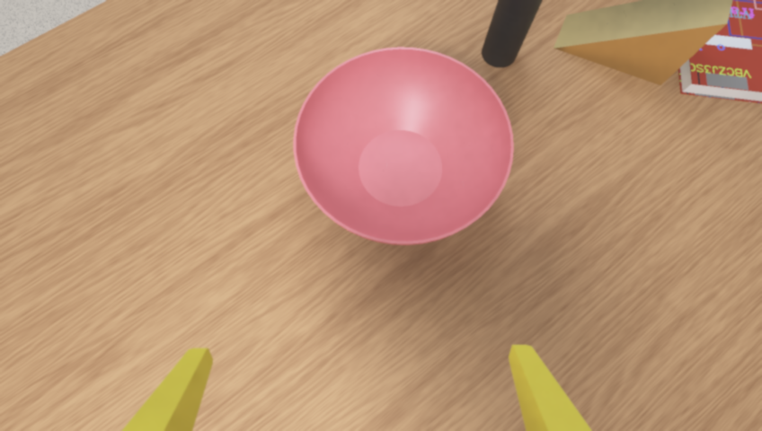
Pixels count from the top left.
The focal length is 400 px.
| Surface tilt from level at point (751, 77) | 0° |
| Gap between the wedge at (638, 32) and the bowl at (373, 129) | 12.9 cm |
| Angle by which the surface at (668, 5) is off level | 36° |
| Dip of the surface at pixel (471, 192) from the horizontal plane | 45° |
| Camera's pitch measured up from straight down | 18° |
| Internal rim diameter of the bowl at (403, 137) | 16.4 cm |
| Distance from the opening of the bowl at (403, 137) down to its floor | 5.4 cm |
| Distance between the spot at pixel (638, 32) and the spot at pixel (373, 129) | 24.7 cm |
